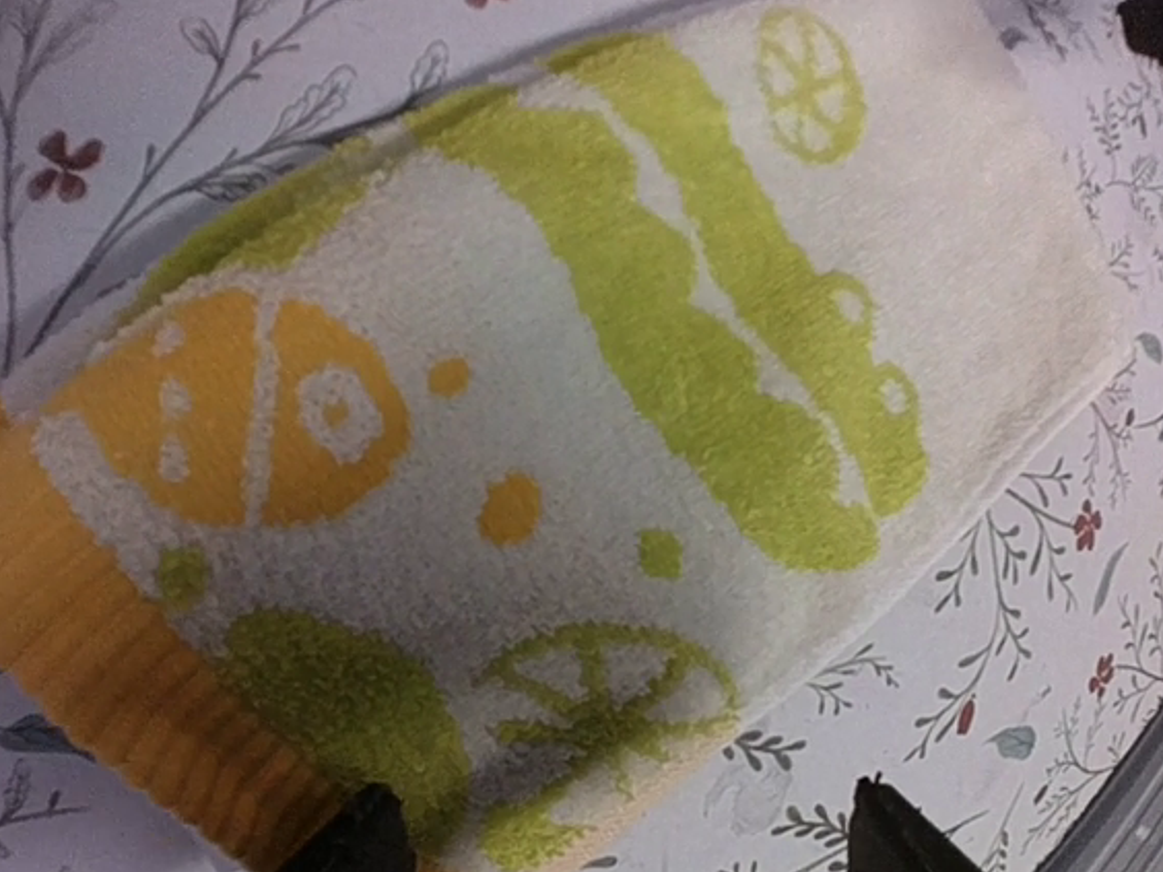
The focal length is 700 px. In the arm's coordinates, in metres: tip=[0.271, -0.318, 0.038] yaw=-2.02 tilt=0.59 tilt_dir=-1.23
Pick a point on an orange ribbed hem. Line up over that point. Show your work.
Orange ribbed hem: pixel (62, 621)
Where the gripper would land: (578, 768)
Gap right in the image ≈ -0.079 m
Gap up in the image ≈ 0.032 m
Image right, in the arm's axes = (cos(yaw), sin(yaw)) = (cos(-2.02), sin(-2.02)) = (-0.434, -0.901)
Image up, in the arm's axes = (-sin(yaw), cos(yaw)) = (0.901, -0.434)
Move = gap right × image right + gap up × image up = -0.079 × (-0.434, -0.901) + 0.032 × (0.901, -0.434) = (0.063, 0.057) m
Target = tip + move = (0.271, -0.318) + (0.063, 0.057) = (0.334, -0.261) m
Length of the move = √(0.063² + 0.057²) = 0.085 m
Already lined up (within 0.02 m)? 0.085 ≥ 0.02, so no
